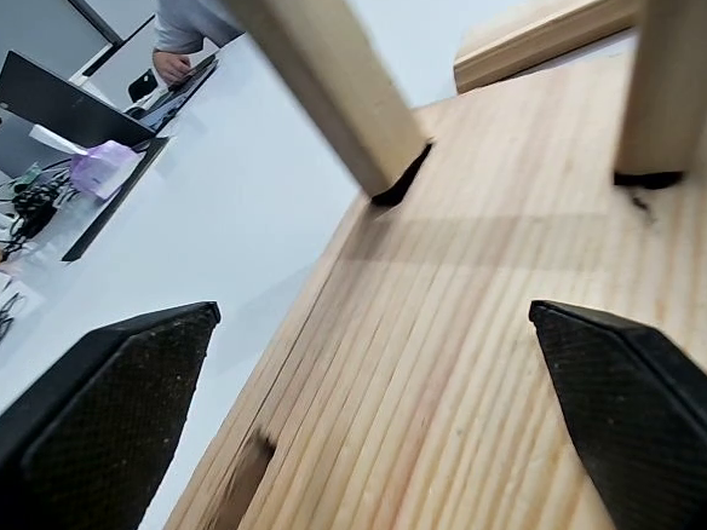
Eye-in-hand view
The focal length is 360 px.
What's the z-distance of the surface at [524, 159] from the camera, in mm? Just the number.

148

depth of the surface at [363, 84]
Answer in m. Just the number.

0.149

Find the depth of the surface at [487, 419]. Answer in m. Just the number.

0.095

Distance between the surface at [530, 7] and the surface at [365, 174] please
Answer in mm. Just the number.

141

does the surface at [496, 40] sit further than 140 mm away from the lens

Yes

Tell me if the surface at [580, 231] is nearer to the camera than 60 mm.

No

